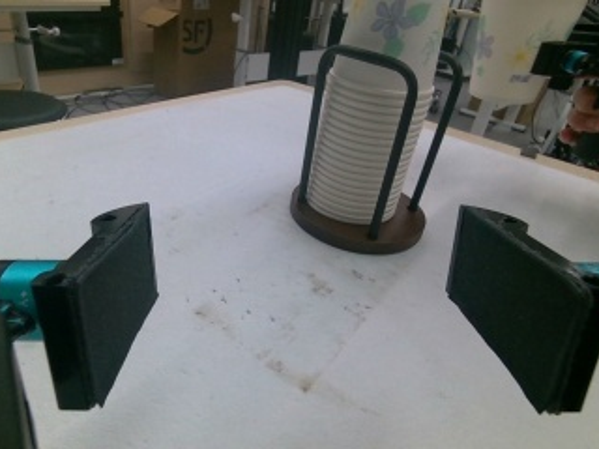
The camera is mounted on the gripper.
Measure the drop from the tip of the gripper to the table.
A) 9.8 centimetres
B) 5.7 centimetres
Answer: A) 9.8 centimetres
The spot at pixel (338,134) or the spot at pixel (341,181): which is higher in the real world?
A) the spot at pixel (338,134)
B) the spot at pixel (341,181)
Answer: A) the spot at pixel (338,134)
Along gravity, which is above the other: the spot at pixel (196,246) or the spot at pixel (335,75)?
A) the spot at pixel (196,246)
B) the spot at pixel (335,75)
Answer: B) the spot at pixel (335,75)
